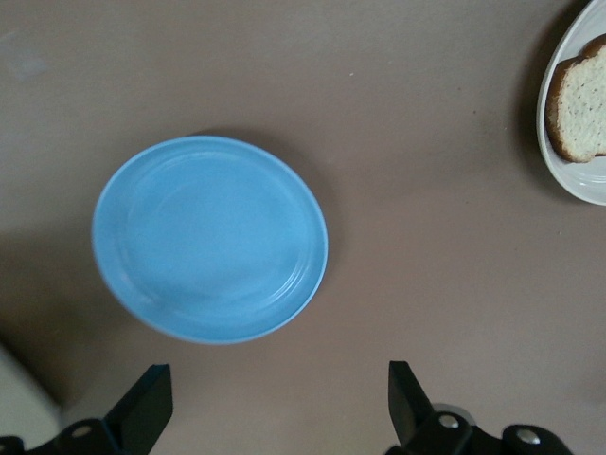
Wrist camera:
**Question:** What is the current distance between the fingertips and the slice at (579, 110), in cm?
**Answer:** I estimate 31.6cm.

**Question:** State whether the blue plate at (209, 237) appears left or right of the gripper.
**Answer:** Left, as far as I can tell.

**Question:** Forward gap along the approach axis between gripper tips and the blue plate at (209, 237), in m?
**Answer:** I'd say 0.169m.

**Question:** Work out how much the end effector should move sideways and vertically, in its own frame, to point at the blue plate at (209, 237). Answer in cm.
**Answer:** Go 7.6cm left and 4.2cm up.

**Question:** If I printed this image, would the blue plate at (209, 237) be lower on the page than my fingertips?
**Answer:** No.

